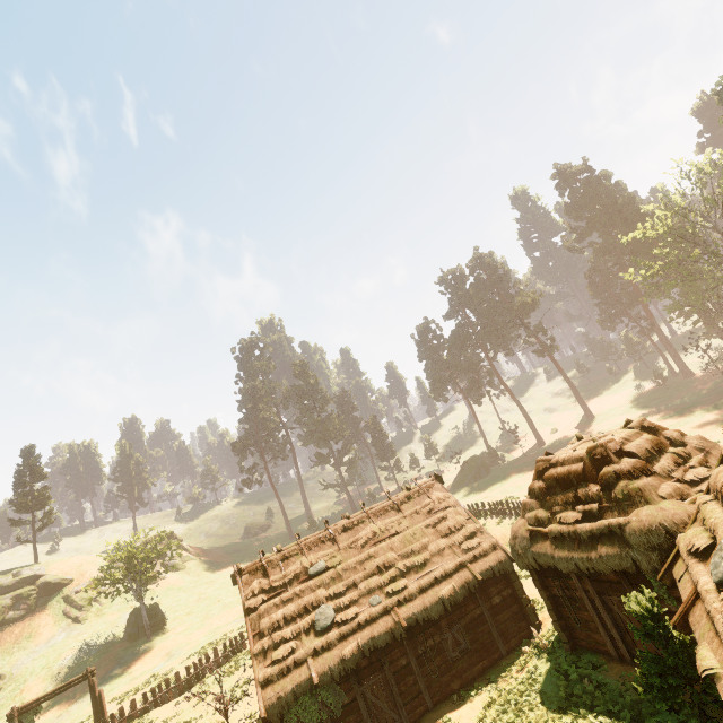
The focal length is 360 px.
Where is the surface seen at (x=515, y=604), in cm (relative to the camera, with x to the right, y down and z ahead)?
(737, 1164, 1728)

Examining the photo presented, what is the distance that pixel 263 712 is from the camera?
13297 mm

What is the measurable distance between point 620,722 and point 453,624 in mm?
7576

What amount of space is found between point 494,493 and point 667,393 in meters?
35.4

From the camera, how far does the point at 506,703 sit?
41.8 ft

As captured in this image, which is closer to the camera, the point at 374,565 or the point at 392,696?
the point at 392,696

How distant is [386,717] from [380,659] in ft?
6.52

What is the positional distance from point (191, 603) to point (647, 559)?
1924 inches

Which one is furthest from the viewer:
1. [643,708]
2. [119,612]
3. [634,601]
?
[119,612]

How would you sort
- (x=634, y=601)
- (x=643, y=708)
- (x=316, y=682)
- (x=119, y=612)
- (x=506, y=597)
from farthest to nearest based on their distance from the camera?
(x=119, y=612), (x=506, y=597), (x=316, y=682), (x=643, y=708), (x=634, y=601)

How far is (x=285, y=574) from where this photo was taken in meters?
18.1

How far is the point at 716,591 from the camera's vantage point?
22.0 feet

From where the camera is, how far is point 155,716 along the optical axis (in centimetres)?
2167

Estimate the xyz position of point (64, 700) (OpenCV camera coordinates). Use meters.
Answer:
(-24.26, 27.78, 29.58)

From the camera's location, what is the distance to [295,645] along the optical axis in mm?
15102

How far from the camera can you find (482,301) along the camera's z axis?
64.4m

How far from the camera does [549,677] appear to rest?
42.4 ft

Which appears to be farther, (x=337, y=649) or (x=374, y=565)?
(x=374, y=565)

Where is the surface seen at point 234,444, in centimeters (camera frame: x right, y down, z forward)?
(-2320, 1516, 6600)

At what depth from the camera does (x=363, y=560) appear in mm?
18312

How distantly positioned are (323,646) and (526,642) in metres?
9.34

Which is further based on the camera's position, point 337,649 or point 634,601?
point 337,649

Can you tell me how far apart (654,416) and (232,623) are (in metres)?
52.5
